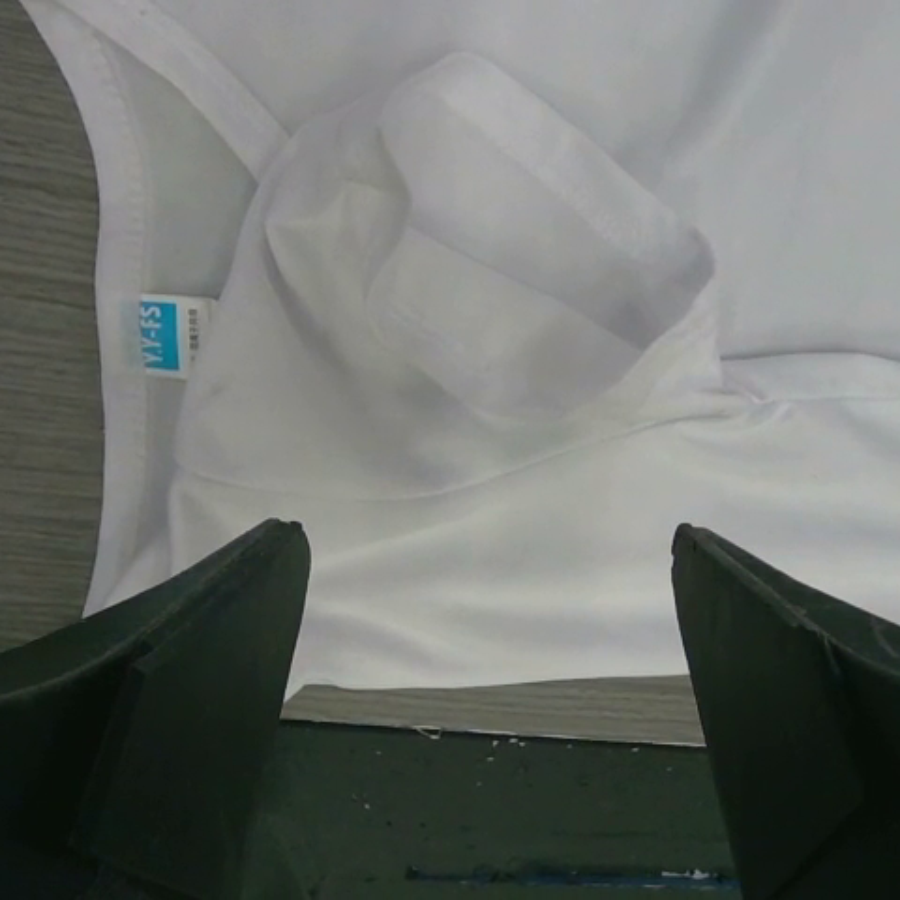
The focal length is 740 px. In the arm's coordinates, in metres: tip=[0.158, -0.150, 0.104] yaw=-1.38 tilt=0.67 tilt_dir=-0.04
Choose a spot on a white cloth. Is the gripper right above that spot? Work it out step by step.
White cloth: at (488, 364)
Going straight down, the gripper lands at: (439, 448)
Offset right in the picture ~ 0.015 m
Offset up in the picture ~ 0.027 m
Picture right, in the arm's axes = (cos(yaw), sin(yaw)) = (cos(-1.38), sin(-1.38)) = (0.190, -0.982)
Picture up, in the arm's axes = (-sin(yaw), cos(yaw)) = (0.982, 0.190)
Move = offset right * picture right + offset up * picture up = 0.015 * (0.190, -0.982) + 0.027 * (0.982, 0.190) = (0.029, -0.010) m
New position = tip + move = (0.158, -0.150) + (0.029, -0.010) = (0.187, -0.160) m
Length of the move = sqrt(0.029**2 + (-0.010)**2) = 0.031 m
Lined up (within 0.02 m)? 0.031 >= 0.02, so no
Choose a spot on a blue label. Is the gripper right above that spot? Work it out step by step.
Blue label: at (158, 317)
Going straight down, the gripper lands at: (439, 448)
Offset right in the picture ~ -0.080 m
Offset up in the picture ~ 0.042 m
Picture right, in the arm's axes = (cos(yaw), sin(yaw)) = (cos(-1.38), sin(-1.38)) = (0.190, -0.982)
Picture up, in the arm's axes = (-sin(yaw), cos(yaw)) = (0.982, 0.190)
Move = offset right * picture right + offset up * picture up = -0.080 * (0.190, -0.982) + 0.042 * (0.982, 0.190) = (0.026, 0.087) m
New position = tip + move = (0.158, -0.150) + (0.026, 0.087) = (0.184, -0.063) m
Length of the move = sqrt(0.026**2 + 0.087**2) = 0.091 m
Lined up (within 0.02 m)? 0.091 >= 0.02, so no
